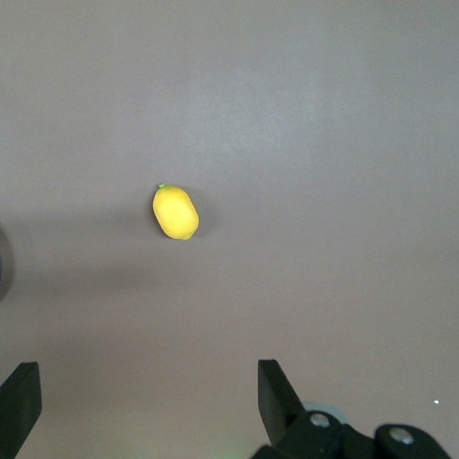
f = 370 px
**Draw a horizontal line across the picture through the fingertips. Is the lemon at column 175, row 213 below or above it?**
above

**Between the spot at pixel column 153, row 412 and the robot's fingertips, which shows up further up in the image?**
the robot's fingertips

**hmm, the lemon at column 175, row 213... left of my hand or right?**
right

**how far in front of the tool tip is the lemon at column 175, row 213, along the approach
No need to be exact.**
38 cm

